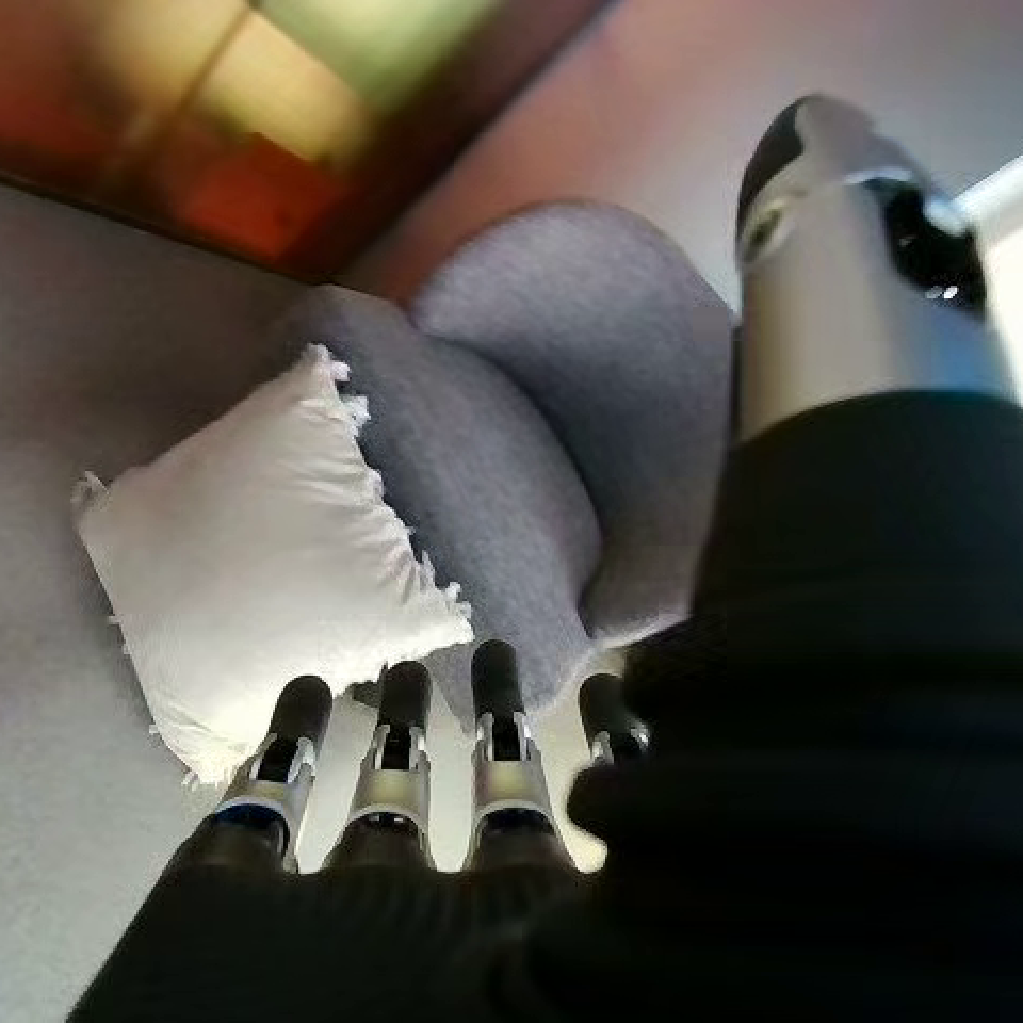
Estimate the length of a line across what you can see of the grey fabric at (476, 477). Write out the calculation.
Actual size ≈ 56.8 cm
Edge pixels: (359, 295), (589, 653)
Size in pixels = √((589 − 359)² + (653 − 295)²) = 426 px
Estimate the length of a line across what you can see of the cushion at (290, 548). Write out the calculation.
Actual size ≈ 32.5 cm
Edge pixels: (125, 642), (382, 497)
Size in pixels = √((382 − 125)² + (642 − 497)²) = 295 px
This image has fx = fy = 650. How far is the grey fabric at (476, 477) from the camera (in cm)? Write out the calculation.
Distance from the camera = focal length × actual size ÷ size in pixels = 650 × 56.8 ÷ 426 = 86.7 cm
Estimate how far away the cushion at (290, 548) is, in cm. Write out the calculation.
Distance from the camera = focal length × actual size ÷ size in pixels = 650 × 32.5 ÷ 295 = 71.6 cm
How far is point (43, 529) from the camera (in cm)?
77.0
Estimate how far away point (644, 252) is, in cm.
112.2
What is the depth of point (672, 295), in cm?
117.3
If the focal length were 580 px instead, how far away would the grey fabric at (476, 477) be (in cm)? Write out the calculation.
Distance from the camera = focal length × actual size ÷ size in pixels = 580 × 56.8 ÷ 426 = 77.3 cm
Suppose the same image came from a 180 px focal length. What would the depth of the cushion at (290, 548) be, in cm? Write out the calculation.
Distance from the camera = focal length × actual size ÷ size in pixels = 180 × 32.5 ÷ 295 = 19.8 cm
